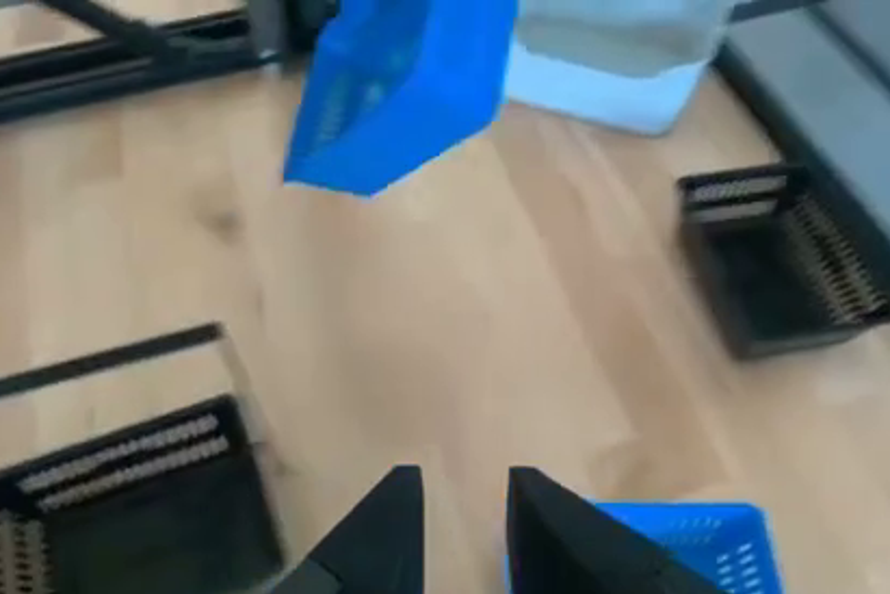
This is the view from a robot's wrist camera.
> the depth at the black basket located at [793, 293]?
Estimated at 0.558 meters.
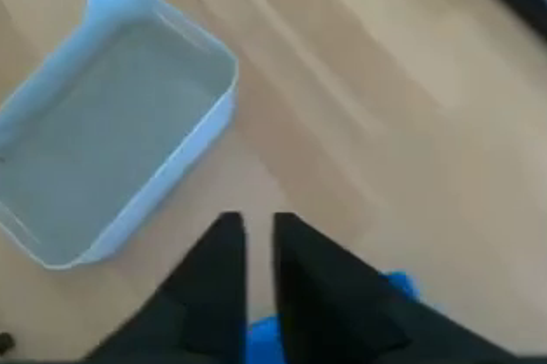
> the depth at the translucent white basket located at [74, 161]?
Estimated at 0.471 meters.
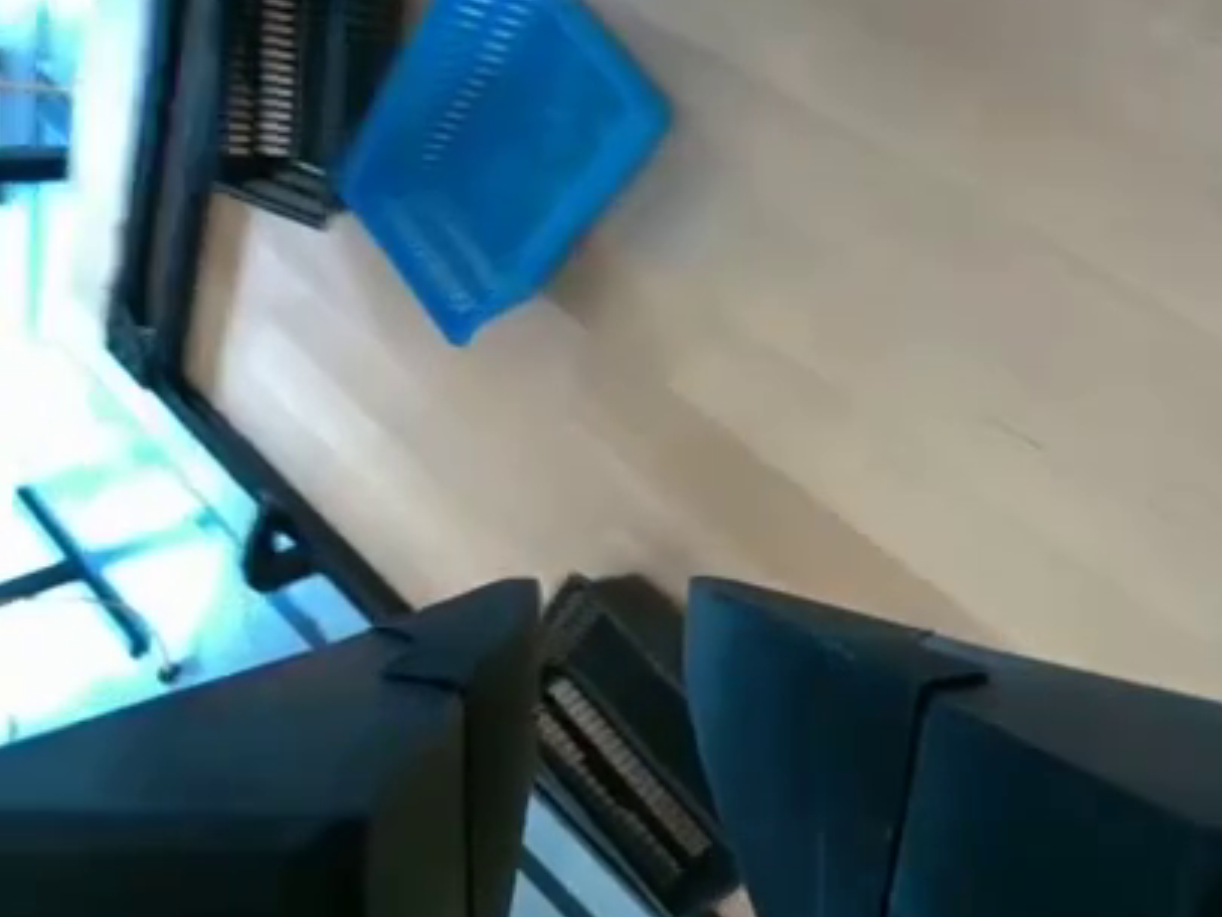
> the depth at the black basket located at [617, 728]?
Estimated at 0.534 meters.
